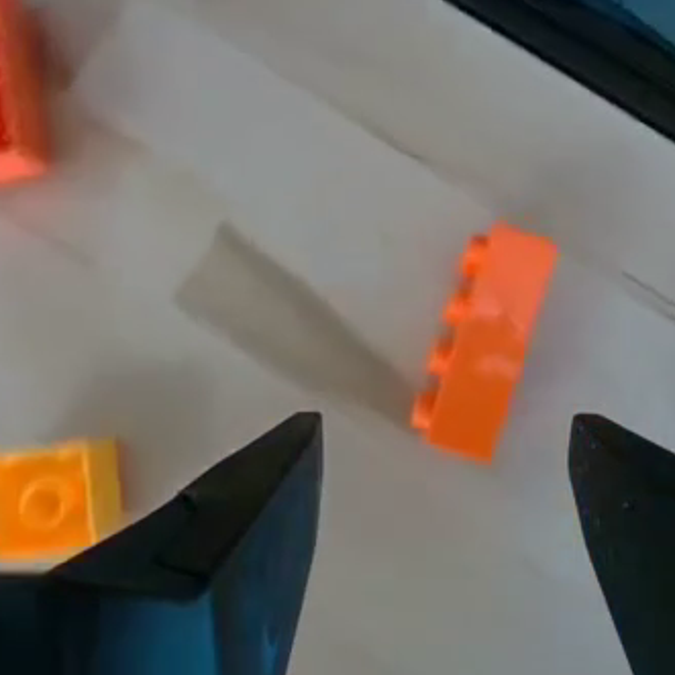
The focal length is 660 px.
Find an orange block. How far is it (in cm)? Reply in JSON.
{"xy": [484, 341], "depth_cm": 18.7}
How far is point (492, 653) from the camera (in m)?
0.214
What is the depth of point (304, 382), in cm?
21.8
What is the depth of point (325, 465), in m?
0.216
